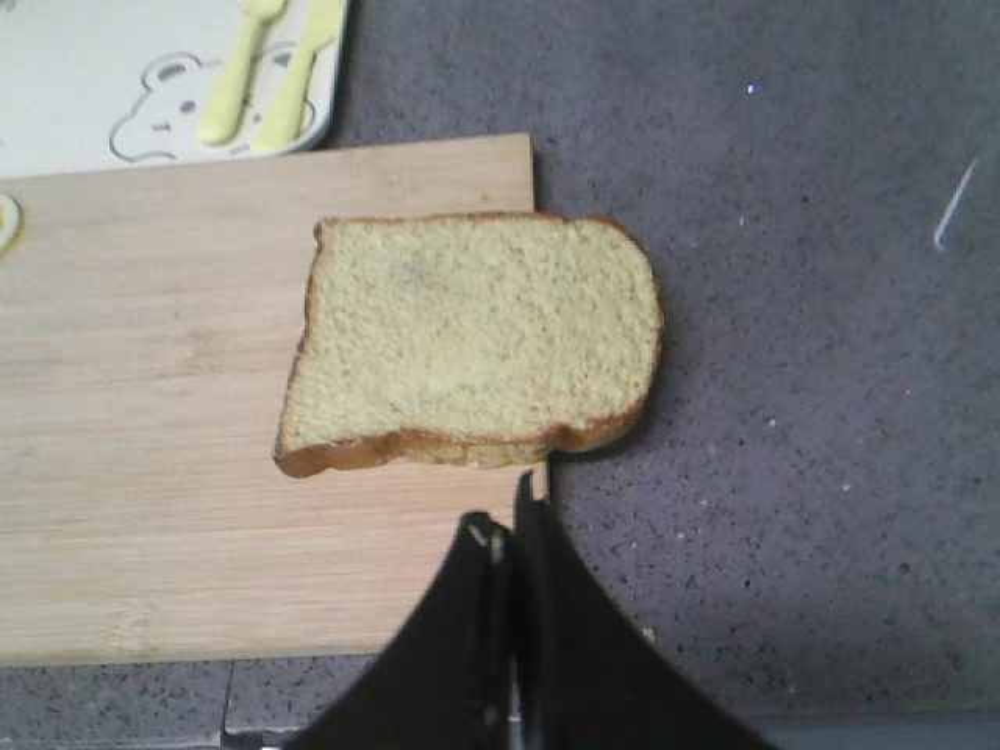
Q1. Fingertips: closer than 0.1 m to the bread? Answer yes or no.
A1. no

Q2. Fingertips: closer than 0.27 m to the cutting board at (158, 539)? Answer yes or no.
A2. yes

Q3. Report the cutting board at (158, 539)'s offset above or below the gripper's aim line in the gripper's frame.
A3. down by 0.091 m

